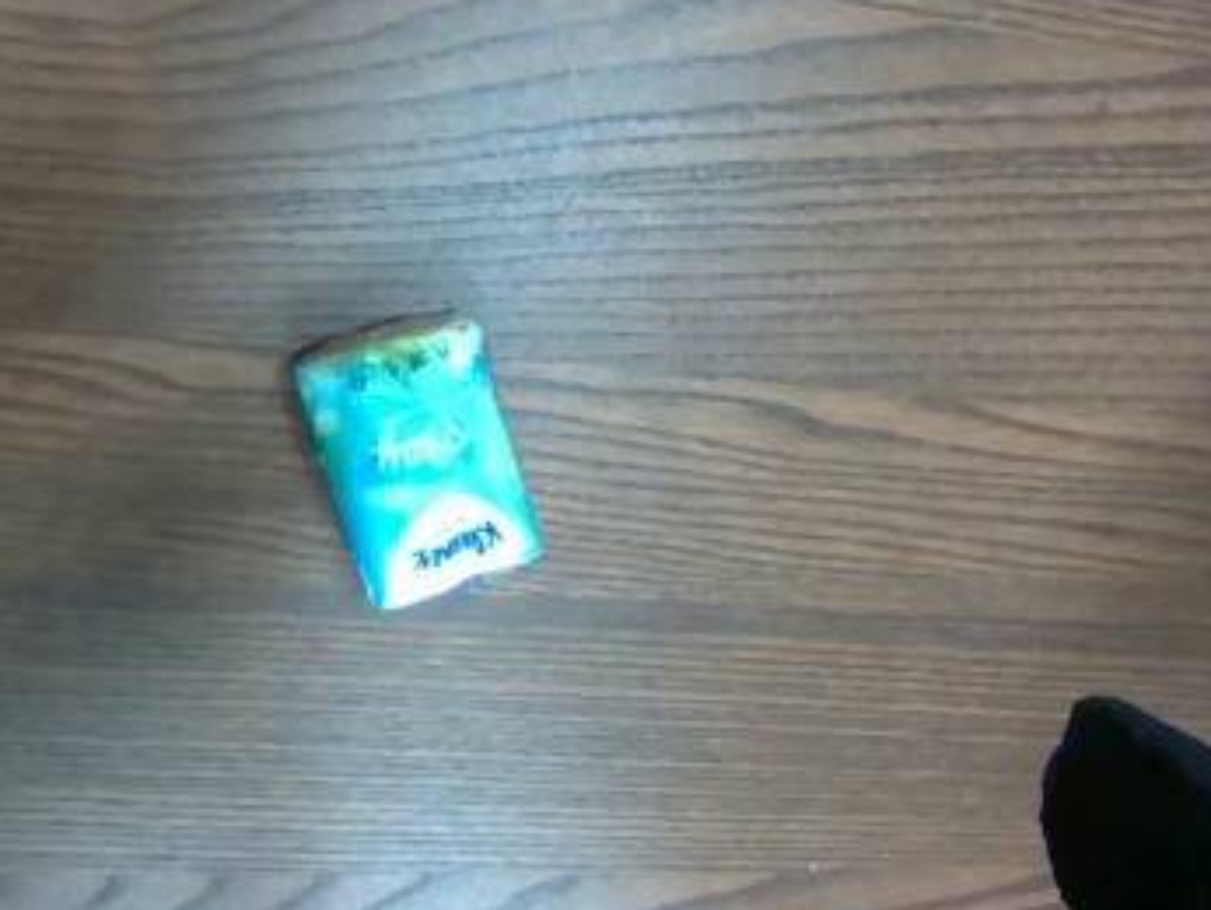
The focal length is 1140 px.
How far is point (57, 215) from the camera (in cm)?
31.8
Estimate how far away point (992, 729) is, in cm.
38.8
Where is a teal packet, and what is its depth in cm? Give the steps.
Position in the image: (400, 393)
Edge pixels: (380, 327), (456, 585)
Apparent size = sqrt((456 - 380)**2 + (585 - 327)**2) = 269 px
Real size ~ 7.7 cm
Depth = focal length * real size / apparent size = 1140 * 7.7 / 269 = 32.6 cm
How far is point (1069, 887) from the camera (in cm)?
9.3
